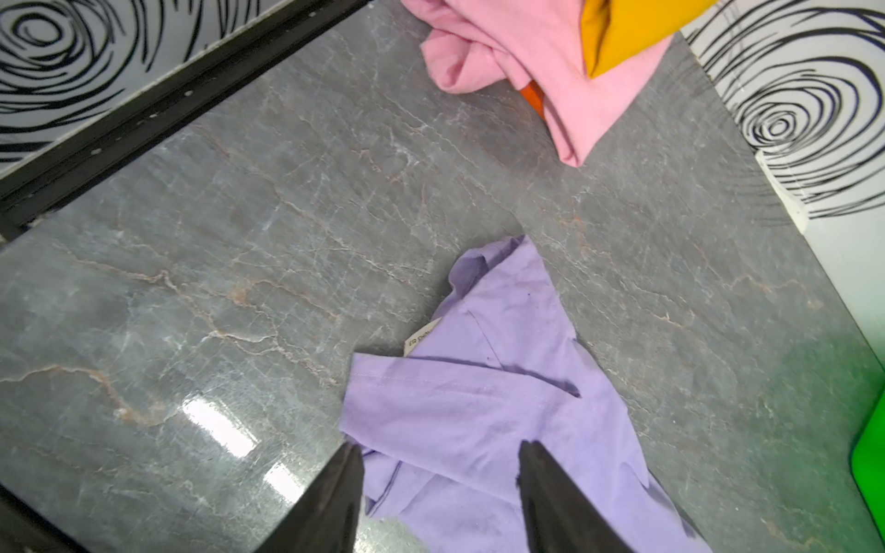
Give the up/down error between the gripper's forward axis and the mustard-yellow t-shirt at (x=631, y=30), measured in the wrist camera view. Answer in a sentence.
In the end effector frame, the vertical misalignment between the approach axis and the mustard-yellow t-shirt at (x=631, y=30) is 140 mm up.

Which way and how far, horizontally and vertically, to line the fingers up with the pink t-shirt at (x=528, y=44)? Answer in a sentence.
For a straight-on approach to the pink t-shirt at (x=528, y=44), shift the end effector 67 mm right and 132 mm up.

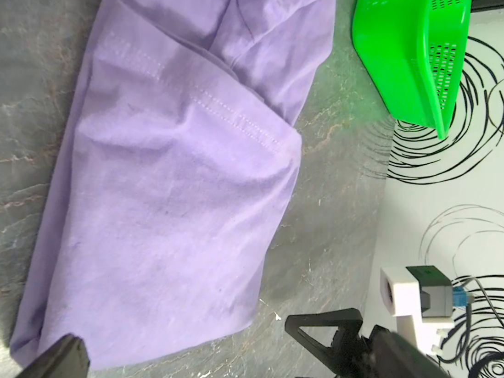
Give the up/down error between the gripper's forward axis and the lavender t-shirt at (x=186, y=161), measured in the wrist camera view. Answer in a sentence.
In the end effector frame, the vertical misalignment between the approach axis and the lavender t-shirt at (x=186, y=161) is 8 mm up.

